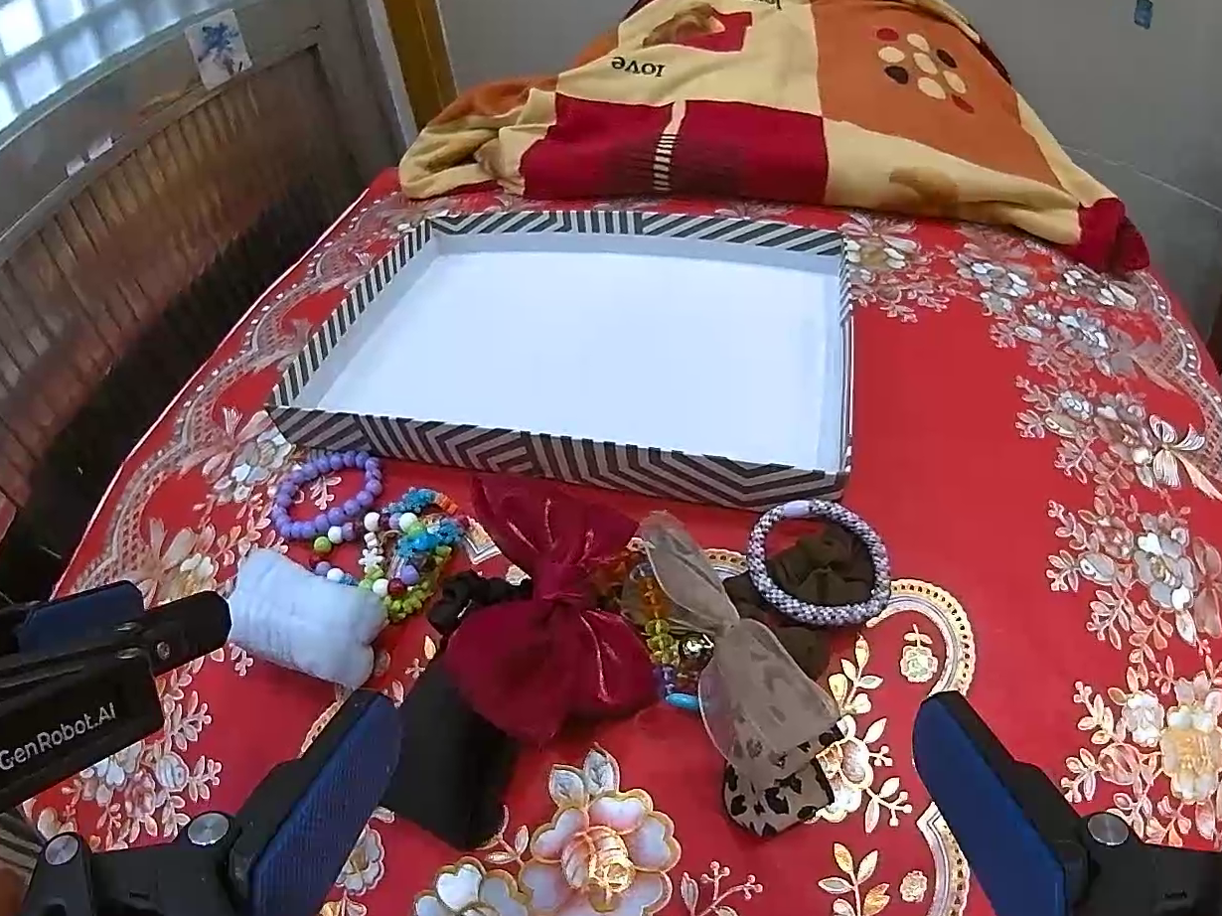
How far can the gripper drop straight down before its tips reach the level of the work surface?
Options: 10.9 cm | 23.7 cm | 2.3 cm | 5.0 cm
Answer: 10.9 cm
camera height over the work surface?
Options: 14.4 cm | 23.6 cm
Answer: 23.6 cm
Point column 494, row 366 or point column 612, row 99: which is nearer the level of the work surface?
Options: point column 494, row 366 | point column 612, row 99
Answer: point column 494, row 366
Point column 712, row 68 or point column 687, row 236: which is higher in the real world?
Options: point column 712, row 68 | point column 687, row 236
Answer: point column 712, row 68
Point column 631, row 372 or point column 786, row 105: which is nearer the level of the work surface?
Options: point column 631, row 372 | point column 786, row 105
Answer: point column 631, row 372
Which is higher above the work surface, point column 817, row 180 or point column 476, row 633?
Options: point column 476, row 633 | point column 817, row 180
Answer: point column 476, row 633
